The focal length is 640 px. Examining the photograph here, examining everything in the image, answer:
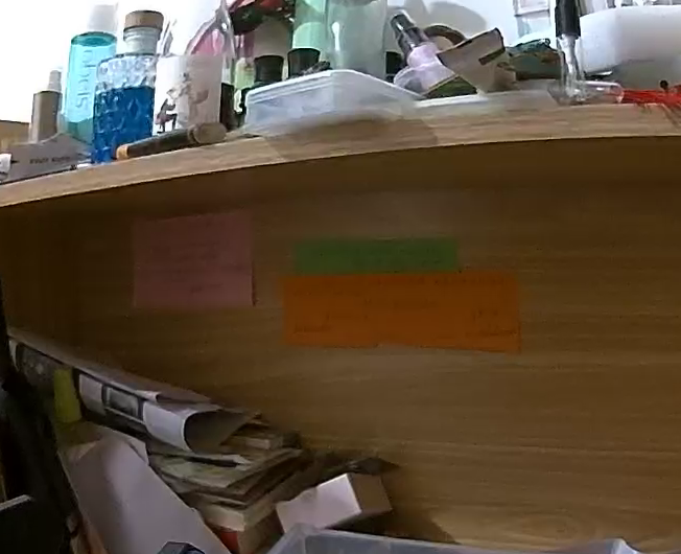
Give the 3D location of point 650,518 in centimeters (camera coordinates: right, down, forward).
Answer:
(24.2, 19.1, 44.3)

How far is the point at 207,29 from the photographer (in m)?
0.39

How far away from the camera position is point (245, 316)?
1.921 ft

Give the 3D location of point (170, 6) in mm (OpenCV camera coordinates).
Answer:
(-190, -285, 628)

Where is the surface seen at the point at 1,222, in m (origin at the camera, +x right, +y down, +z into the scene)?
(-0.331, -0.063, 0.563)

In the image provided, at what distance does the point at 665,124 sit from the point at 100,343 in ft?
1.94

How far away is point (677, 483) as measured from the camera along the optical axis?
0.43m

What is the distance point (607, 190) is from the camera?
0.45m

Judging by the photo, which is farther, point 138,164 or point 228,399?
point 228,399

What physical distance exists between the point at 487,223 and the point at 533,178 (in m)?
0.07

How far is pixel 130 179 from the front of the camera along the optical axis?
0.36 meters

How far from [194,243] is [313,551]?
30.4cm

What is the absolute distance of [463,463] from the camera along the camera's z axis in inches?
19.99

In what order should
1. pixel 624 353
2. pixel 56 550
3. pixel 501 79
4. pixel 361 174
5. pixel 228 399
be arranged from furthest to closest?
pixel 228 399, pixel 624 353, pixel 361 174, pixel 501 79, pixel 56 550

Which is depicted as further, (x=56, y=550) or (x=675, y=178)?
(x=675, y=178)

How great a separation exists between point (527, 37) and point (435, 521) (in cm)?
39.9

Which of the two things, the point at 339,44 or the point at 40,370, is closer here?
the point at 339,44

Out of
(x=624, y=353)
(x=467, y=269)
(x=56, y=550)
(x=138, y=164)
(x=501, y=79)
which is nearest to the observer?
(x=56, y=550)

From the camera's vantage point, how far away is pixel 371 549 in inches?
16.80

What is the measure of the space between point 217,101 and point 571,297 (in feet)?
0.95

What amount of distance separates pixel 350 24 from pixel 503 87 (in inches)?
6.97

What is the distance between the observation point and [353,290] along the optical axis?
21.24 inches

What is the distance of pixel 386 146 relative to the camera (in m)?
0.29
